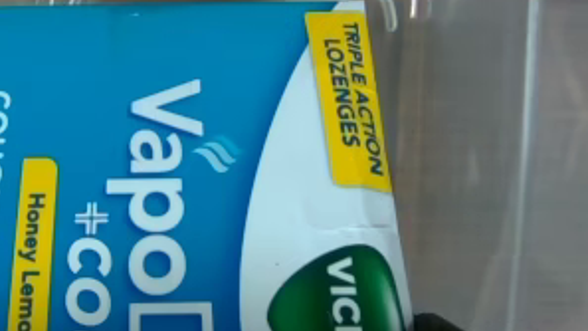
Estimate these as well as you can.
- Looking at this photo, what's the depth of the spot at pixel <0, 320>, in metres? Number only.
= 0.08
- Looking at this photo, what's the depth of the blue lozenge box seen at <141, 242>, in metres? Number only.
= 0.09
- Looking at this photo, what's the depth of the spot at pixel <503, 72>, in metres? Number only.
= 0.21
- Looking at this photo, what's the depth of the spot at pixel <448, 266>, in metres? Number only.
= 0.22
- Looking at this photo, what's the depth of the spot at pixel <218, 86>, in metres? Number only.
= 0.10
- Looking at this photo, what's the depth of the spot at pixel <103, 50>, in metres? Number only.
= 0.10
